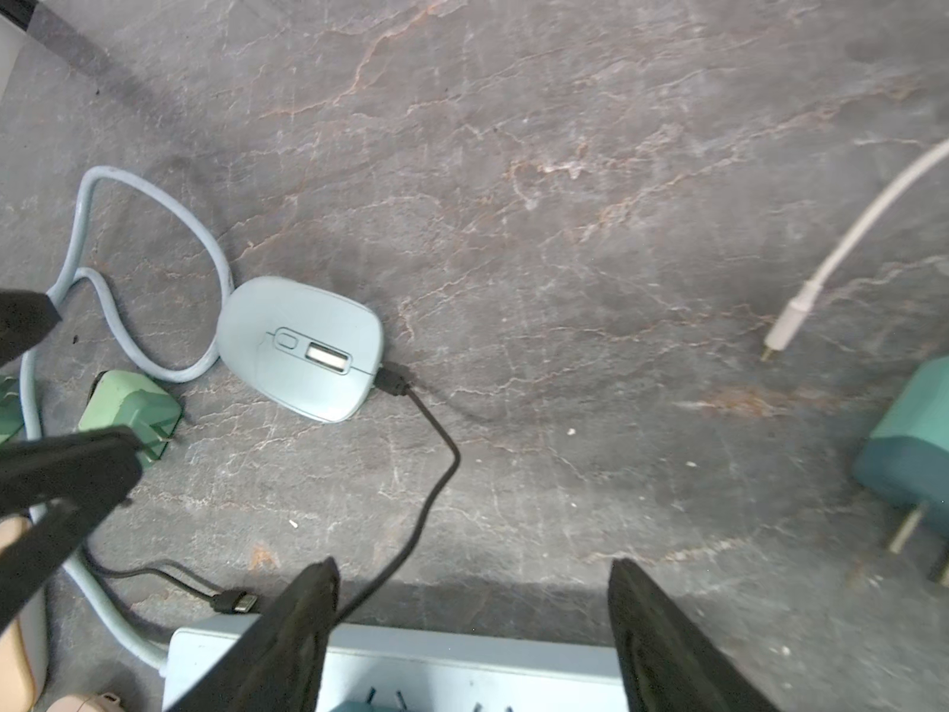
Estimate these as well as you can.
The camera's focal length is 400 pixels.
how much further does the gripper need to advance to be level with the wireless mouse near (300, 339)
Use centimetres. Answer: 10.9
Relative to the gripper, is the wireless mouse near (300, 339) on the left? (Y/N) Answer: Y.
